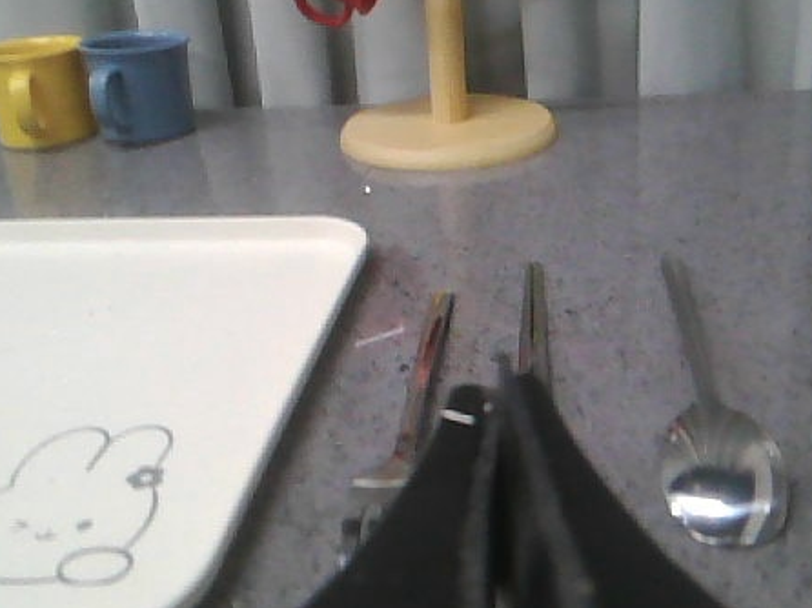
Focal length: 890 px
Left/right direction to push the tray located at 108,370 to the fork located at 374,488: right.
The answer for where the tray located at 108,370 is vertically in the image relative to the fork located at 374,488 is up.
